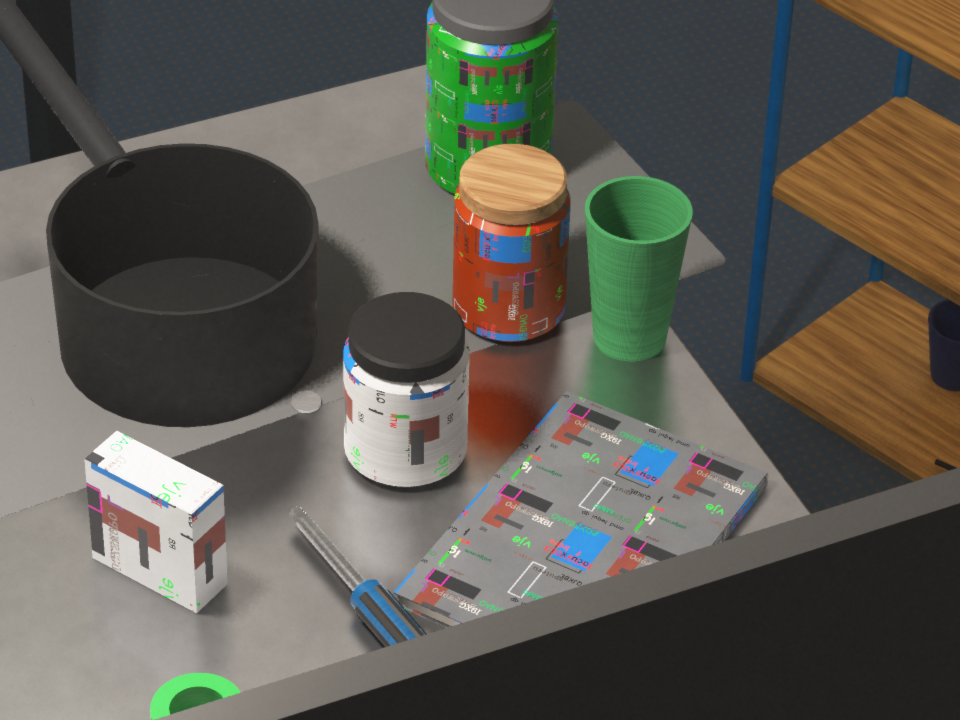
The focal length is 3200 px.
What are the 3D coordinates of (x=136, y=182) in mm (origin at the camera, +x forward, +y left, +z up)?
(2073, 222, 115)

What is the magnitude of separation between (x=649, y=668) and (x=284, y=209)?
730mm

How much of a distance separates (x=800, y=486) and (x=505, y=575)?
147.4 cm

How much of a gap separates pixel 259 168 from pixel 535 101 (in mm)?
198

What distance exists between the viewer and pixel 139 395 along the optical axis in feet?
6.534

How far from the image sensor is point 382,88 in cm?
227.5

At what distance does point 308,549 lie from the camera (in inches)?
75.89

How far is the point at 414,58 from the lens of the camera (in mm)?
3888

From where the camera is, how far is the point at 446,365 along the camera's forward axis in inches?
75.30

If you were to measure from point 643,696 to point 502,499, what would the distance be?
544mm

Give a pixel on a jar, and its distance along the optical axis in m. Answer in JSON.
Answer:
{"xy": [406, 389], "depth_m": 1.911}

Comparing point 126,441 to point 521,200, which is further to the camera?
point 521,200

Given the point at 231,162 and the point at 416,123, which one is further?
the point at 416,123

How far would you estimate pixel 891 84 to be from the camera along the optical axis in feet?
12.695

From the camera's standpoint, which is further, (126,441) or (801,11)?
(801,11)

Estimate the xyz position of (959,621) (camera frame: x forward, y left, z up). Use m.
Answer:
(1.478, -0.221, -0.121)

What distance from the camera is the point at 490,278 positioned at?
2.033 meters

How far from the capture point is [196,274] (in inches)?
83.10
